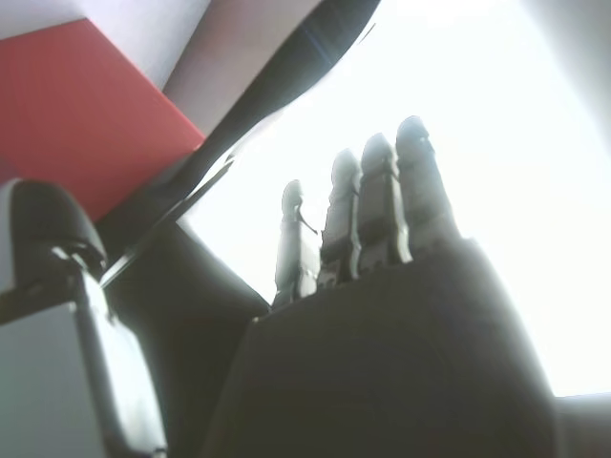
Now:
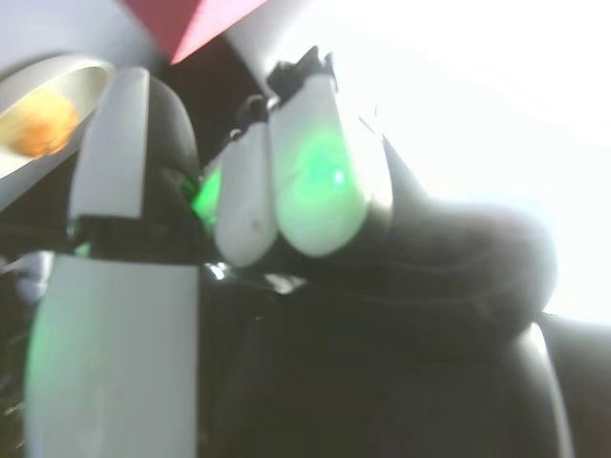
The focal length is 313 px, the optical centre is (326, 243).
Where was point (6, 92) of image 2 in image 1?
out of view
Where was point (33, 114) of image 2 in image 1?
out of view
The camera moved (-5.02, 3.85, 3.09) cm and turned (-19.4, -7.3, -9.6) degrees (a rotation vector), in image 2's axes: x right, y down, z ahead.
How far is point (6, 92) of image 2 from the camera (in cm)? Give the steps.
In image 1: out of view, so can't triangulate
Depth by eye ~ 25.5 cm
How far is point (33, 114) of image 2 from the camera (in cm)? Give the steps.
In image 1: out of view, so can't triangulate
Depth by eye ~ 29.8 cm
